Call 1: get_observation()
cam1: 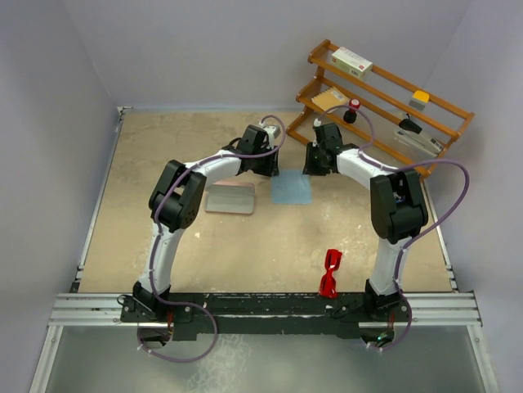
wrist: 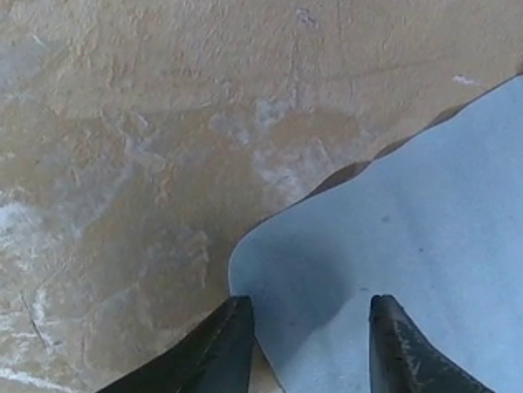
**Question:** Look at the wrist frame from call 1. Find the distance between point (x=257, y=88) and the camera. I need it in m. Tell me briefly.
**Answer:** Maybe 0.149 m.

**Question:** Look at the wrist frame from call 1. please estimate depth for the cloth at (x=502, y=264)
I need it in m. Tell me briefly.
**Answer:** Maybe 0.170 m.

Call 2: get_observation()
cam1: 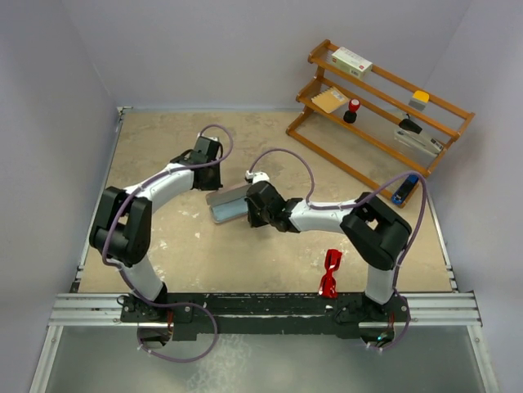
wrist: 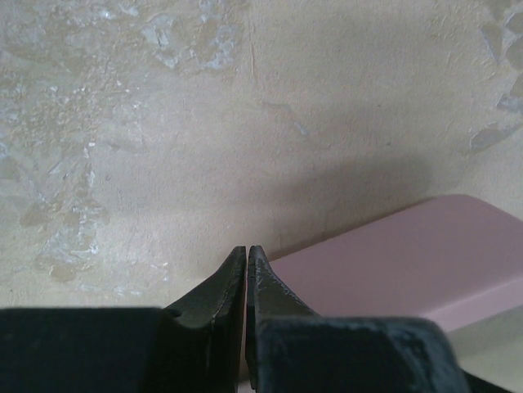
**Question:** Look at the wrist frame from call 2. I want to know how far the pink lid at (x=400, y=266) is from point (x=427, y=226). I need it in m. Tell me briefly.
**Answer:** Somewhere around 0.035 m.

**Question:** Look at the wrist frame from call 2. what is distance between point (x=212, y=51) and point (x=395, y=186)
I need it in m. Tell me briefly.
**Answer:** About 0.130 m apart.

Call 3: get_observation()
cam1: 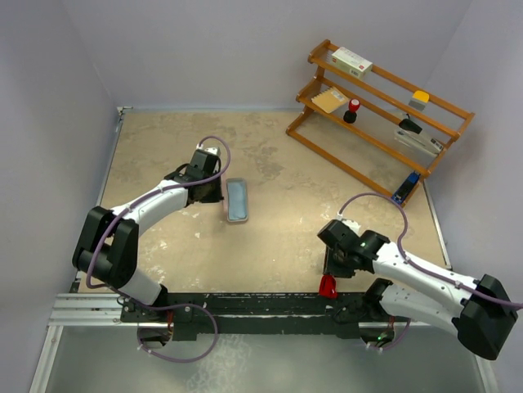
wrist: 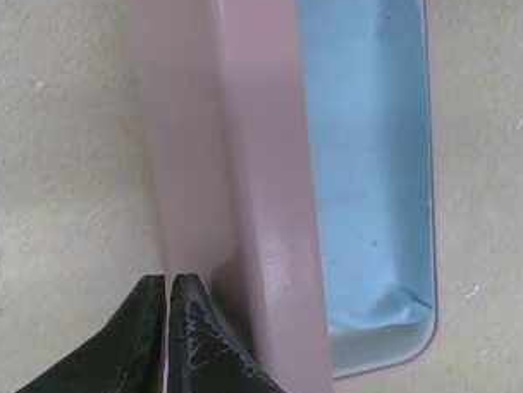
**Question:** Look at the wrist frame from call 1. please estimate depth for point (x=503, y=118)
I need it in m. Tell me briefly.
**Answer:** Estimated at 0.165 m.

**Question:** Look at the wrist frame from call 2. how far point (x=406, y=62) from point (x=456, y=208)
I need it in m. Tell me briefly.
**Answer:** Around 0.088 m.

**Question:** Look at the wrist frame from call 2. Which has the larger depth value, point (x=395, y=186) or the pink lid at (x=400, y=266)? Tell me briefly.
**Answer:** Point (x=395, y=186) lies farther out.

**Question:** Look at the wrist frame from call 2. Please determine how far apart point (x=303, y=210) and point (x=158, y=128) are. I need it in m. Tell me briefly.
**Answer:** Straight line: 0.095 m.

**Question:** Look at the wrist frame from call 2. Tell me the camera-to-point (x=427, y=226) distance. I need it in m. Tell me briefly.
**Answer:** Depth: 0.176 m.

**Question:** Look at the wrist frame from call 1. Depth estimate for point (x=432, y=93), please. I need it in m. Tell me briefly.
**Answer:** That's 0.159 m.

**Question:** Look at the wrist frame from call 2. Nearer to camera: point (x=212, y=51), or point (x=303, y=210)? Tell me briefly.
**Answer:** That's point (x=212, y=51).

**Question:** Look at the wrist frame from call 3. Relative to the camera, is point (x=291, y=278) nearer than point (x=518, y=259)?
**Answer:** yep

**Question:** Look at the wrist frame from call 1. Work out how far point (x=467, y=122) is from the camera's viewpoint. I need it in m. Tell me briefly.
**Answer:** That's 0.162 m.

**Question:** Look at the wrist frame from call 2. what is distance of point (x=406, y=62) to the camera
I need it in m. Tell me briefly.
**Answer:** Point (x=406, y=62) sits about 0.174 m away.

